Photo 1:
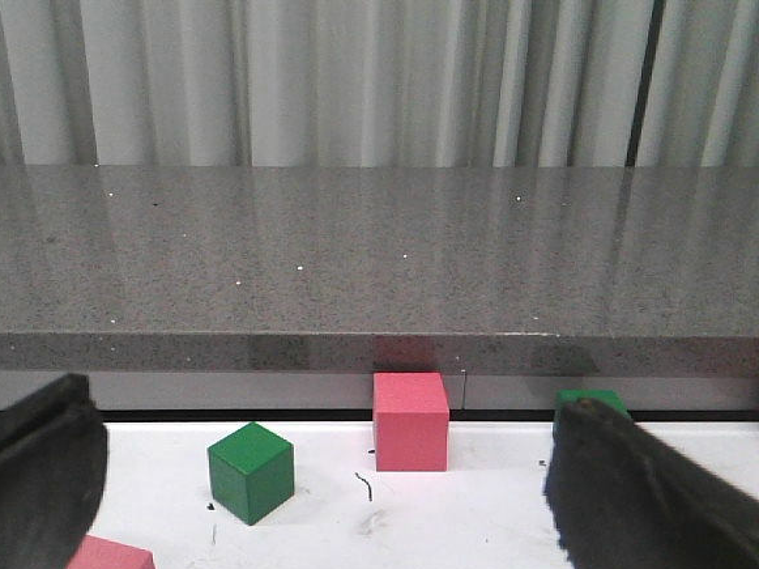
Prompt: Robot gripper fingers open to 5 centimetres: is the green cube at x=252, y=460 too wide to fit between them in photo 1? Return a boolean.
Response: true

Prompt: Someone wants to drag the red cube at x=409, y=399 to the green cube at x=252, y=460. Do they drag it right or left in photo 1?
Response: left

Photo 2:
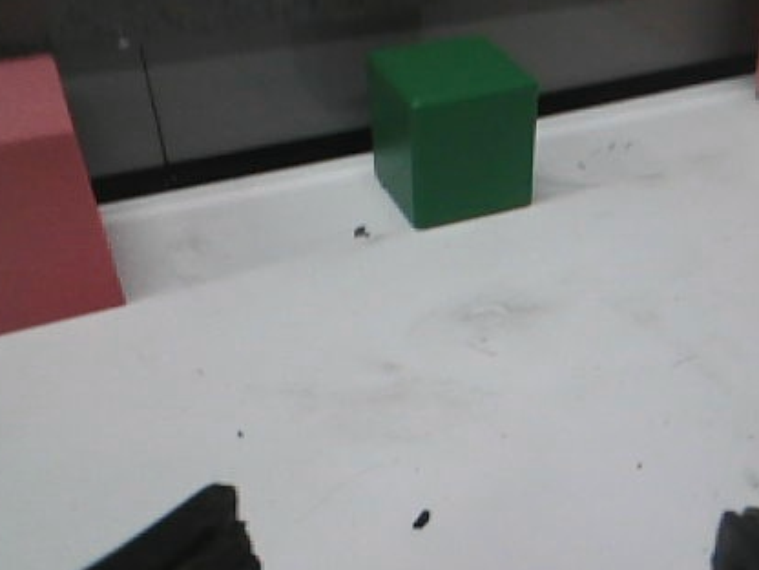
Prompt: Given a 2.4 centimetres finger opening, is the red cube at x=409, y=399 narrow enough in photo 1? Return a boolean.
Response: false

